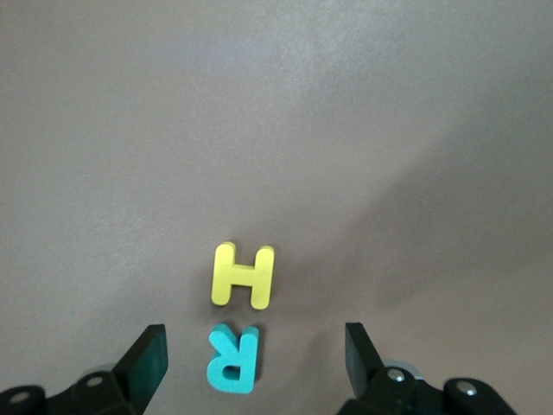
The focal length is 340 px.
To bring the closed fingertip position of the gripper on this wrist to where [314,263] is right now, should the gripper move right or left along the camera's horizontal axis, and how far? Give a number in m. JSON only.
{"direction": "right", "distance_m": 0.030}

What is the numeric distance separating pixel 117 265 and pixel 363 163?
14.0 centimetres

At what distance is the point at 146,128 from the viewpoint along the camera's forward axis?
0.170 metres

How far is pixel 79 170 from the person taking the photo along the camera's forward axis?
0.563 feet

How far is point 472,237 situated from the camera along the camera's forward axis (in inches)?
6.93

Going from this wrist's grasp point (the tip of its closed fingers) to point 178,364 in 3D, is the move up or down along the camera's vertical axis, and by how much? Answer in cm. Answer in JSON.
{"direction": "down", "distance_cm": 2.6}

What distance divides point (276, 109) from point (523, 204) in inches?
5.44

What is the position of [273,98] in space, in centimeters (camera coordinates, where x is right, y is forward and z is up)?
(-0.2, 16.9, 5.6)

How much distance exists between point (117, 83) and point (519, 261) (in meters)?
0.229

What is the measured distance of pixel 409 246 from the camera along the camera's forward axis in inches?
6.94

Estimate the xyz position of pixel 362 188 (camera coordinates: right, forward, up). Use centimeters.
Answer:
(4.4, 17.3, 1.0)

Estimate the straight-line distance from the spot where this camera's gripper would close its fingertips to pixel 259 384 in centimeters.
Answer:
4.2

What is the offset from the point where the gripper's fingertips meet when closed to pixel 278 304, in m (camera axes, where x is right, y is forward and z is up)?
(0.011, 0.016, 0.008)

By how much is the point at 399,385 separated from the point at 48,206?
0.596ft

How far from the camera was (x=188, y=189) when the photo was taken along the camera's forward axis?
173 mm

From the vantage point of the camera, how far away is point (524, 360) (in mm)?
183

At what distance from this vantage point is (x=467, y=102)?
16.9cm

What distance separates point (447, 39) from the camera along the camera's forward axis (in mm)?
166

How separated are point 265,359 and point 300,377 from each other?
0.072 ft

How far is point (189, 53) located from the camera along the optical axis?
0.166 meters

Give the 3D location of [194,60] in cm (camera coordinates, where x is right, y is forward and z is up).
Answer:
(-4.2, 16.7, 7.4)

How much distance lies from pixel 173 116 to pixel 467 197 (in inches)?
6.22
